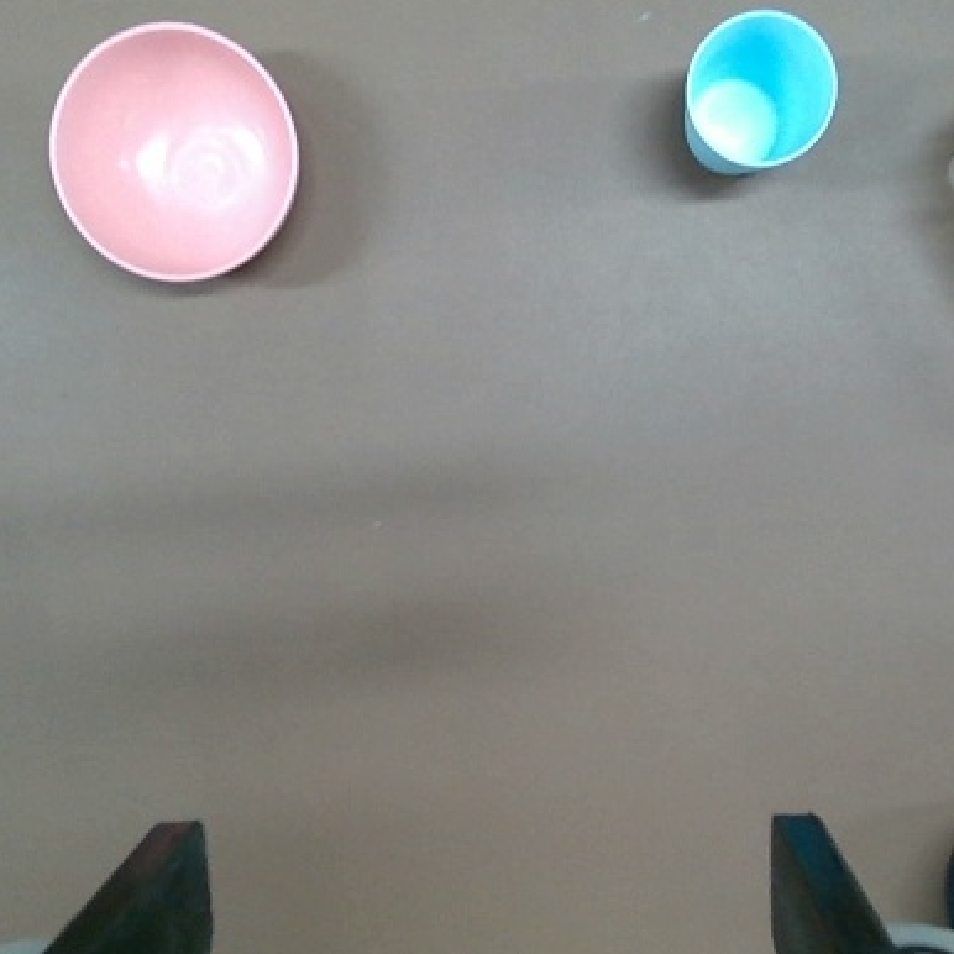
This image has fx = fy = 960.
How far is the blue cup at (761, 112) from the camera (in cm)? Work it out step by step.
Real size ~ 8.6 cm
Edges: (761, 11), (761, 169)
Apparent size = 169 - 11 = 158 px
Distance = focal length * real size / apparent size = 960 * 8.6 / 158 = 52.3 cm
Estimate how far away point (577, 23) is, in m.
0.551
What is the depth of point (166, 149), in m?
0.555
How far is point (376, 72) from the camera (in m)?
0.554
